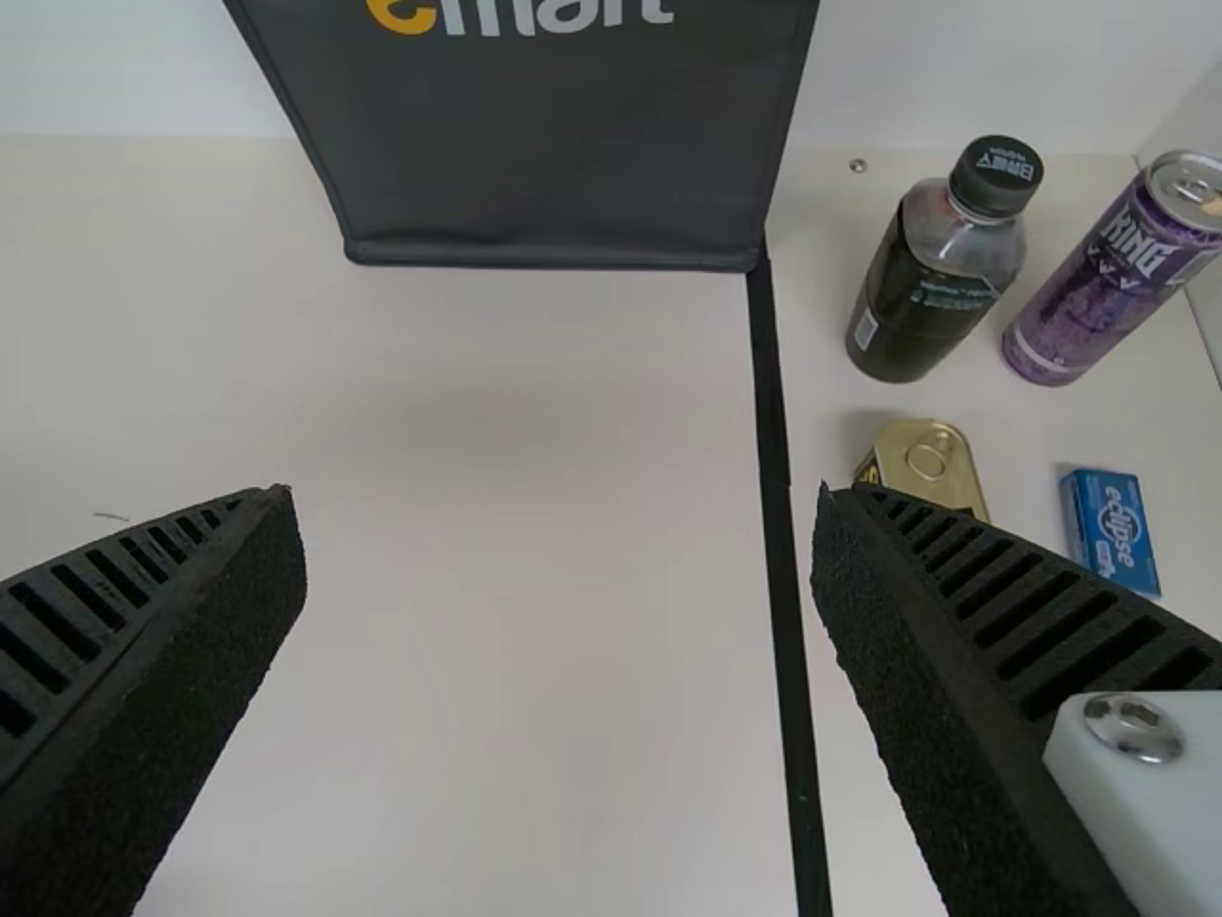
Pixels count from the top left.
Q: Give me a length estimate for the bottle located at column 951, row 249.
[a] 162 millimetres
[b] 95 millimetres
A: a
Q: will need to grip the bottle located at column 951, row 249, how wide is it
[a] 71 millimetres
[b] 574 millimetres
[c] 286 millimetres
[d] 143 millimetres
A: a
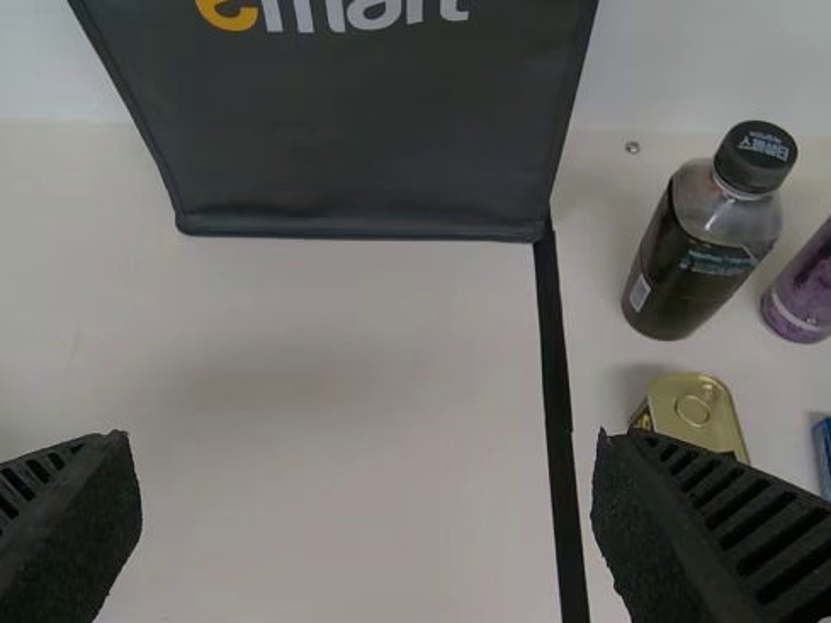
Q: Give me a length estimate for the dark bottle.
[a] 235 millimetres
[b] 346 millimetres
[c] 160 millimetres
A: c
Q: will need to grip the dark bottle, how wide is it
[a] 70 millimetres
[b] 37 millimetres
A: a
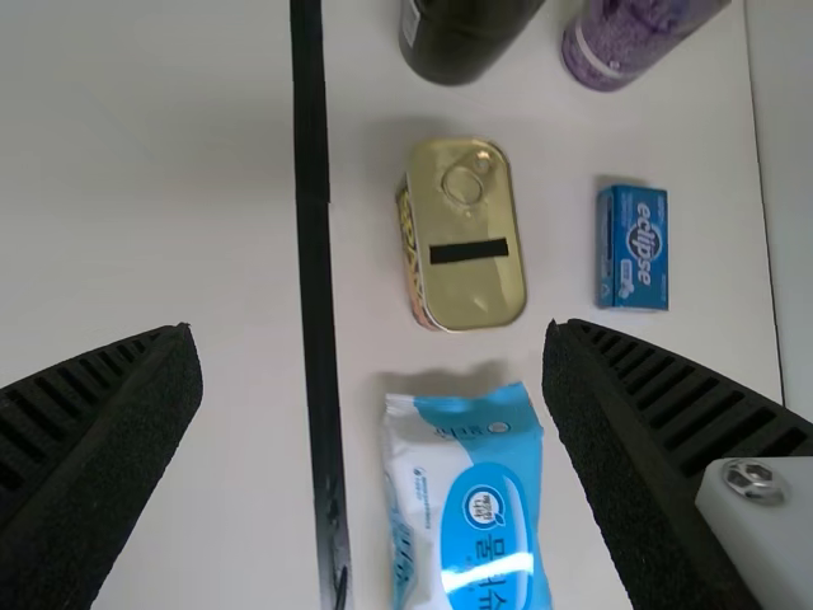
Q: Give me a length estimate for the small blue box.
[a] 35 millimetres
[b] 352 millimetres
[c] 76 millimetres
[d] 163 millimetres
A: c
Q: will need to grip the small blue box, how wide is it
[a] 41 millimetres
[b] 85 millimetres
A: a
